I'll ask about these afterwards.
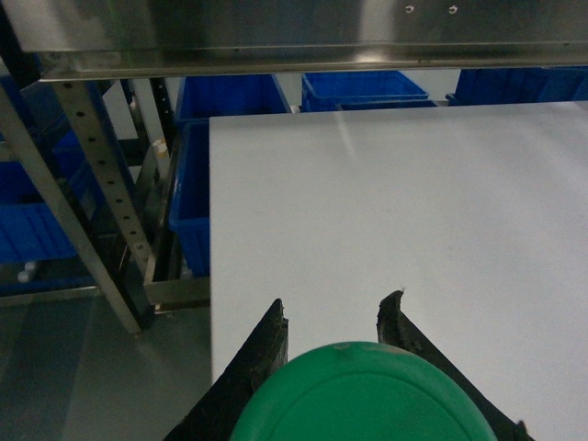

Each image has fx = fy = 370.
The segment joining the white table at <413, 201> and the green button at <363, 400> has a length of 0.38 m.
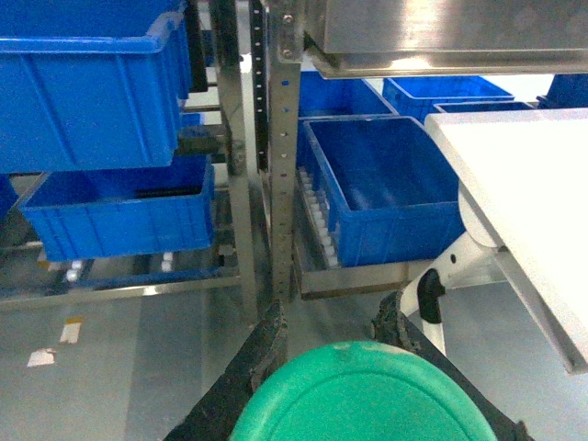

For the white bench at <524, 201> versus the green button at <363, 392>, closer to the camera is the green button.
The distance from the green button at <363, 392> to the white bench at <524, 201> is 0.45 m.
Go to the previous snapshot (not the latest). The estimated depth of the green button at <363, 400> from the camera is 0.06 m.
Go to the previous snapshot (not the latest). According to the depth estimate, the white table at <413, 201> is 0.42 m from the camera.
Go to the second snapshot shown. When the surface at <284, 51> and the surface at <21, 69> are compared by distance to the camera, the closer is the surface at <21, 69>.
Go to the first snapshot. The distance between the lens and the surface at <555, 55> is 0.49 m.
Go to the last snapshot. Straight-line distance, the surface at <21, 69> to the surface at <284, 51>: 0.34 m.
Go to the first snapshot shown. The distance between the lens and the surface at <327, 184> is 0.43 m.
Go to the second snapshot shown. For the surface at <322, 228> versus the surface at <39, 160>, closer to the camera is the surface at <39, 160>.
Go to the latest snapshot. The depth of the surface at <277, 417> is 0.07 m.
